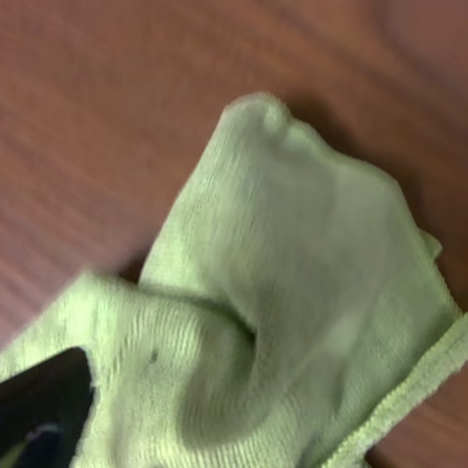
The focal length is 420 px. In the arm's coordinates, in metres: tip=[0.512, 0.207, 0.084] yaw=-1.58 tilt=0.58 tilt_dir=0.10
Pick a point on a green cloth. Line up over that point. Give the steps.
Green cloth: at (287, 330)
Spot straight below the gripper: (302, 342)
Gap right in the image ~ -0.007 m
Gap up in the image ~ 0.005 m
Image right, in the arm's axes = (cos(yaw), sin(yaw)) = (cos(-1.58), sin(-1.58)) = (-0.009, -1.000)
Image up, in the arm's axes = (-sin(yaw), cos(yaw)) = (1.000, -0.009)
Move = gap right * image right + gap up * image up = -0.007 * (-0.009, -1.000) + 0.005 * (1.000, -0.009) = (0.005, 0.007) m
Target = tip + move = (0.512, 0.207) + (0.005, 0.007) = (0.517, 0.214) m
Distance to move = sqrt(0.005**2 + 0.007**2) = 0.009 m
Lined up to begin with (within 0.02 m)? 0.009 < 0.02, so yes
